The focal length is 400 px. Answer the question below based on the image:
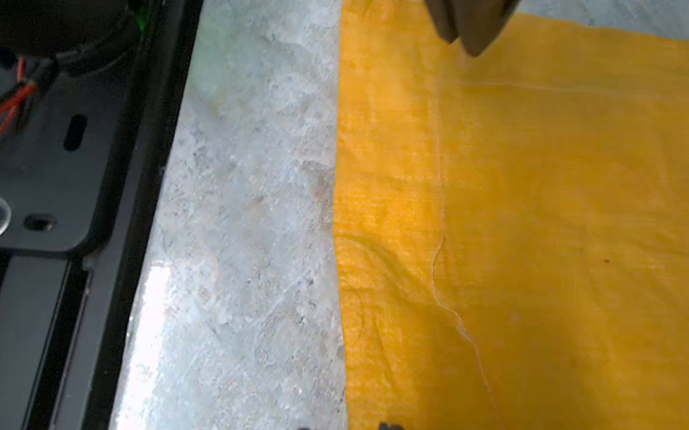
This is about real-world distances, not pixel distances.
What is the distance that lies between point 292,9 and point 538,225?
0.14 metres

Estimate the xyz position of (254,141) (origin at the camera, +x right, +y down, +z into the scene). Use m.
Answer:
(-0.037, -0.028, 0.167)

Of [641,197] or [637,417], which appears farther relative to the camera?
[641,197]

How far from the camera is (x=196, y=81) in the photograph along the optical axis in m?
0.17

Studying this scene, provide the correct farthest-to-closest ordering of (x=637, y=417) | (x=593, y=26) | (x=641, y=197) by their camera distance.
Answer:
(x=593, y=26) → (x=641, y=197) → (x=637, y=417)

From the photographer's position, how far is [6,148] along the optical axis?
0.472ft

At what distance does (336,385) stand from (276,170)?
8.0cm

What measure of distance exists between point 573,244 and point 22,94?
0.21 meters

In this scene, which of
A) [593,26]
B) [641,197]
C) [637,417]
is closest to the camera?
[637,417]

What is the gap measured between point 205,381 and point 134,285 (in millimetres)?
42

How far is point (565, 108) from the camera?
0.18m

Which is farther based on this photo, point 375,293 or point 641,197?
point 641,197

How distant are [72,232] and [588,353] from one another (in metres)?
0.18

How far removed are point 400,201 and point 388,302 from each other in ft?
0.12

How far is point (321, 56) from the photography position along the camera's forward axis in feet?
0.61

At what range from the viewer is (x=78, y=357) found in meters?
0.13

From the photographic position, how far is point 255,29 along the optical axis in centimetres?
18.7

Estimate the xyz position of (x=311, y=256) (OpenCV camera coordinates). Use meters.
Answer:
(-0.012, 0.015, 0.152)

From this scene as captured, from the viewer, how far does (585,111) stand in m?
0.18

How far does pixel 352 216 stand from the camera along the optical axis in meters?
0.15

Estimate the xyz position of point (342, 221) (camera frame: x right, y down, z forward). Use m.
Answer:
(-0.001, 0.002, 0.155)

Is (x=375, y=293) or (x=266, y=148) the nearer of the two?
(x=375, y=293)

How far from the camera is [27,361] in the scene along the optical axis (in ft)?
0.42
